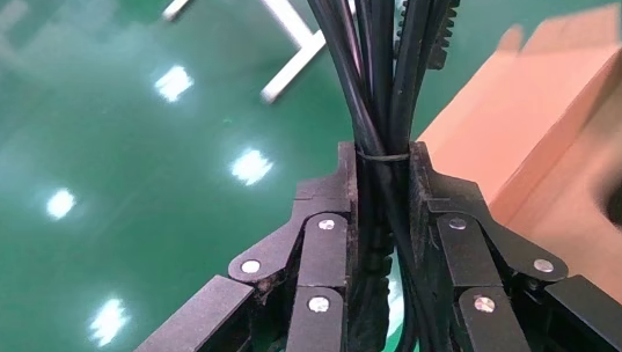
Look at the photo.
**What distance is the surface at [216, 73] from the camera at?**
about 1528 mm

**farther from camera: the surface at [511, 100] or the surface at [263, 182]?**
the surface at [263, 182]

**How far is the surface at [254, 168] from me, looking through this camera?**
about 1334 mm

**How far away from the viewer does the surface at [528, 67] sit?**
about 489 mm

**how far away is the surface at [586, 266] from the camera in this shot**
about 387 mm

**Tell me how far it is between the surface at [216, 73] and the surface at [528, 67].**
about 1170 mm

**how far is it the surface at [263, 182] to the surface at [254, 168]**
about 53 mm

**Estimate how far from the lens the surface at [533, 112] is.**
about 442 mm

